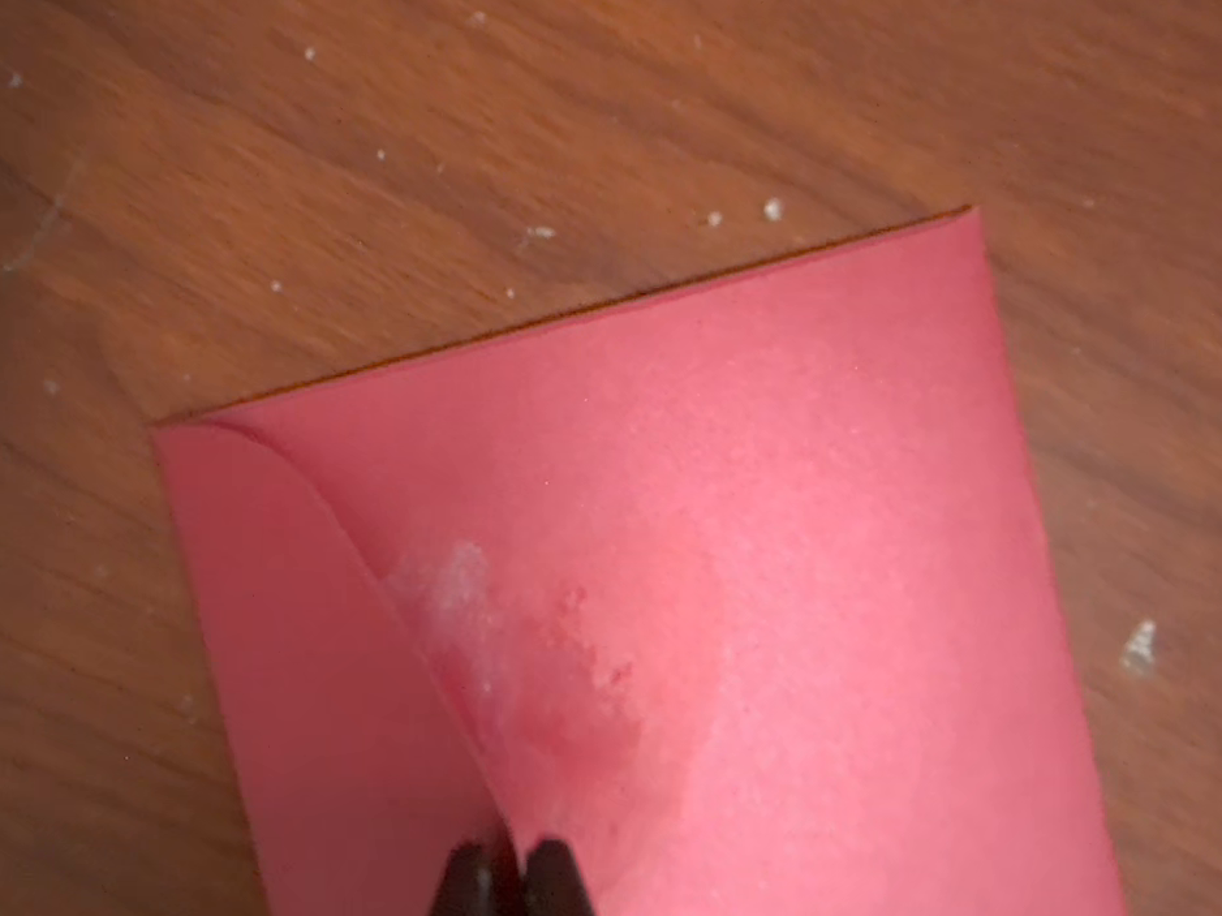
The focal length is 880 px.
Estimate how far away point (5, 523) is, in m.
0.11
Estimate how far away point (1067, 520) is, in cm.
12.2
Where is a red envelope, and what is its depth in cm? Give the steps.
Location: (625, 580)
Opposite edges: (254, 838), (1064, 640)
Size in pixels = sqrt((1064 - 254)^2 + (838 - 640)^2) = 834 px
True size ≈ 11.0 cm
Depth = focal length * true size / size in pixels = 880 * 11.0 / 834 = 11.6 cm
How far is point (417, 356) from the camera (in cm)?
11.3
